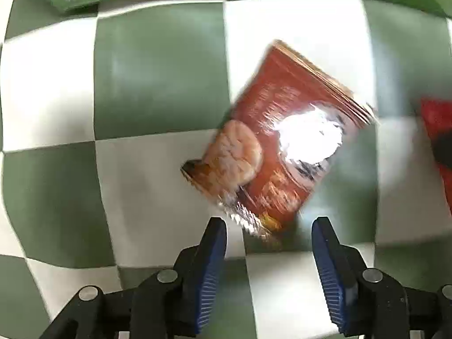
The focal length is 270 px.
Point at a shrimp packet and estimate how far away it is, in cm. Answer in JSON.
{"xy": [278, 139], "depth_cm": 13.4}
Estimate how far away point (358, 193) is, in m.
0.15
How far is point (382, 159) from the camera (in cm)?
14.5
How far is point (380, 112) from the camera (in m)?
0.14
